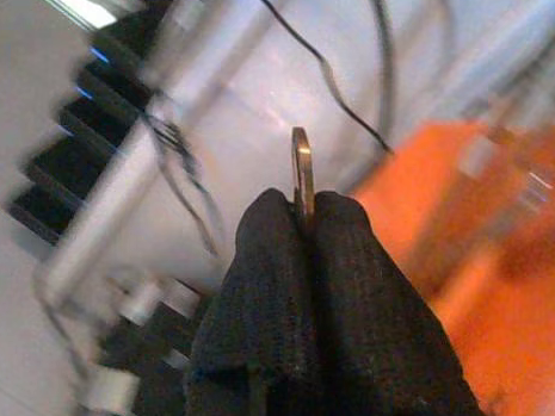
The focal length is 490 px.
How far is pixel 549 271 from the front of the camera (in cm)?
24.2

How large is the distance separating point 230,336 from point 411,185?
293mm

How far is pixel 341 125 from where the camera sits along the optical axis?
467 millimetres

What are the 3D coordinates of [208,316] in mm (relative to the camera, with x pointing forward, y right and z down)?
(68, -10, 15)

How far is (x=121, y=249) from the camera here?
0.64m

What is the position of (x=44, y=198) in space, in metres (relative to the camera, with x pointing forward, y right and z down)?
(0.691, -0.338, -0.013)

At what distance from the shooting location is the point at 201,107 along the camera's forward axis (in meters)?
0.49

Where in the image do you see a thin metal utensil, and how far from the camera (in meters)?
(302, 163), 0.093 meters

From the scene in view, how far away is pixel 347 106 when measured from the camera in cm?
45.4

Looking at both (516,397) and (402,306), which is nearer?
(402,306)

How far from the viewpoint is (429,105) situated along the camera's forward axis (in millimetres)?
439

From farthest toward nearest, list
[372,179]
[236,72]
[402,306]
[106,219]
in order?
[106,219] > [236,72] > [372,179] > [402,306]

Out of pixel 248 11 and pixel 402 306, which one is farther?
pixel 248 11

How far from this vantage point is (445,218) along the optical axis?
0.28 metres

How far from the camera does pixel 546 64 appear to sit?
1.223 ft

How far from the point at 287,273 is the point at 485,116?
378 millimetres

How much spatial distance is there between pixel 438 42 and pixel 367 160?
0.392 ft

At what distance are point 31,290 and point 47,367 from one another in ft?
0.38
